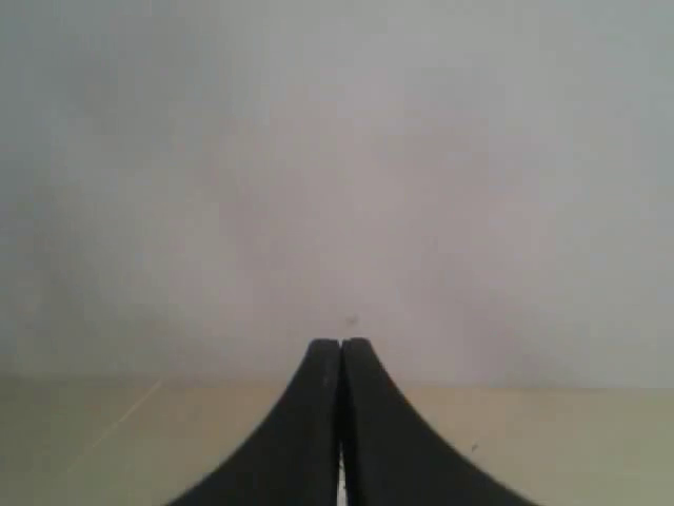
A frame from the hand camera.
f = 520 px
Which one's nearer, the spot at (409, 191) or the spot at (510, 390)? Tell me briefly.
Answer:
Closer: the spot at (409, 191)
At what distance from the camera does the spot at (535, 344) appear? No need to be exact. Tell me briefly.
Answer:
61 cm, roughly.
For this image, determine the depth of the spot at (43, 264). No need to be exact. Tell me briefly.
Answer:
Roughly 74 cm from the viewpoint.
